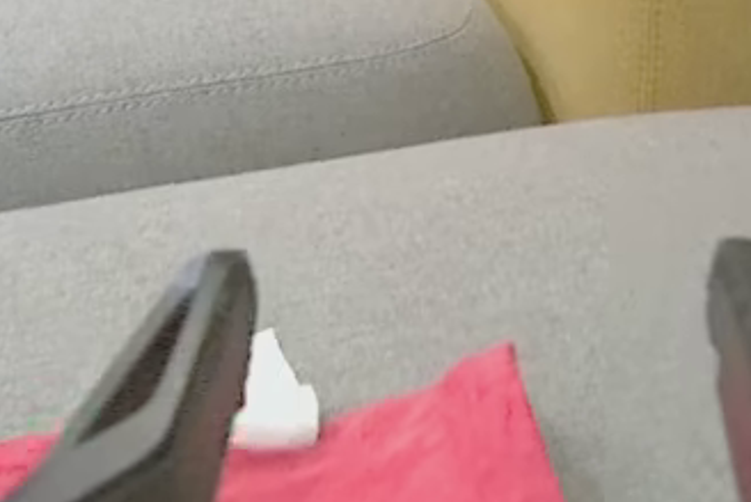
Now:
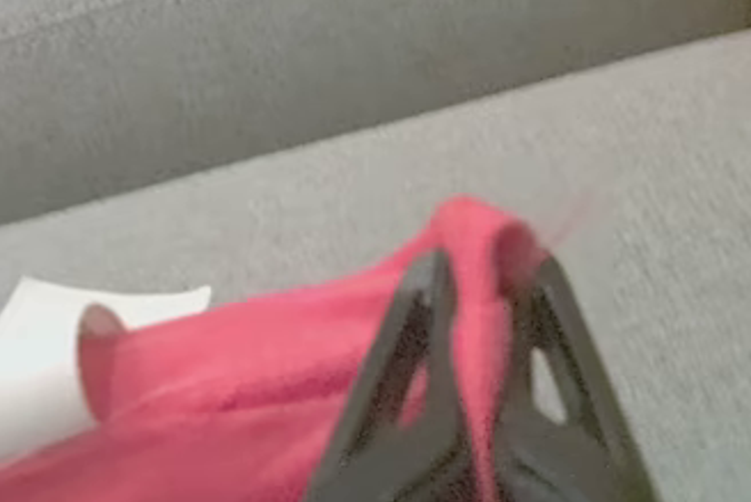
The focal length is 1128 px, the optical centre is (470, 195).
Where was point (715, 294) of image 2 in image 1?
[504, 213]
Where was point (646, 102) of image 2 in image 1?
[465, 142]
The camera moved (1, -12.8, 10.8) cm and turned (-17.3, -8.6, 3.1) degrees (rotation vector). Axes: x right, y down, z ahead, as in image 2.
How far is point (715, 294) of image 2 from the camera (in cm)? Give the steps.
Match in image 1: (504, 213)
Lens distortion: small
Without the rotation = (504, 213) rotated by (17.3, 8.6, -3.1) degrees = (673, -147)
Disparity in y = -147 - 294 = -441 px
Pixels from centre = -147 - 195 = -342 px
Depth = (focal length × move down - pixels from centre × move ahead) / disparity = (1128 × (-12.8) - (-342) × 10.8) / (-441) = (-14438.4 - (-3693.6)) / (-441) = -10744.8 / (-441) = 24.4 cm
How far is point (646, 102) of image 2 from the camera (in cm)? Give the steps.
Match in image 1: (465, 142)
Lens distortion: small
Without the rotation = (465, 142) rotated by (17.3, 8.6, -3.1) degrees = (629, -223)
Disparity in y = -223 - 102 = -325 px
Pixels from centre = -223 - 195 = -418 px
Depth = (focal length × move down - pixels from centre × move ahead) / disparity = (1128 × (-12.8) - (-418) × 10.8) / (-325) = (-14438.4 - (-4514.4)) / (-325) = -9924 / (-325) = 30.5 cm
